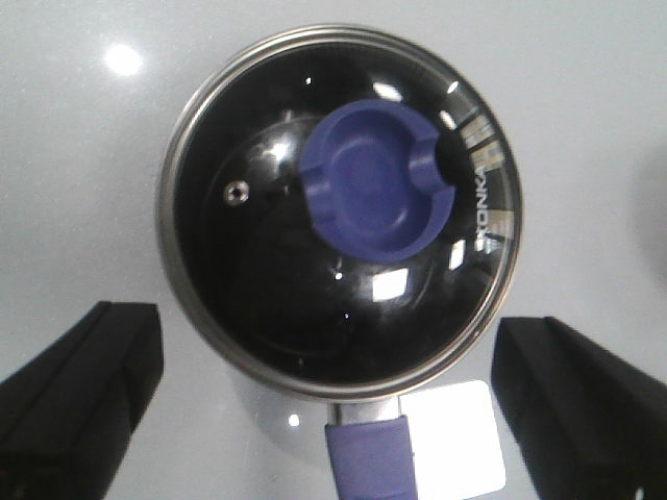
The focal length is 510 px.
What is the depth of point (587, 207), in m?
0.37
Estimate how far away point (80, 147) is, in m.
0.31
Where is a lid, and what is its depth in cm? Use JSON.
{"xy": [341, 195], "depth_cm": 18.7}
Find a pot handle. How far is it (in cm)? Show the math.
Pixel: (369, 452)
Edge pixels: (333, 467), (412, 457)
Size in pixels = sqrt((412 - 333)^2 + (467 - 457)^2) = 80 px
True size ≈ 3.5 cm
Depth = focal length * true size / size in pixels = 510 * 3.5 / 80 = 22.3 cm
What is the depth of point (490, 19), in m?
0.38
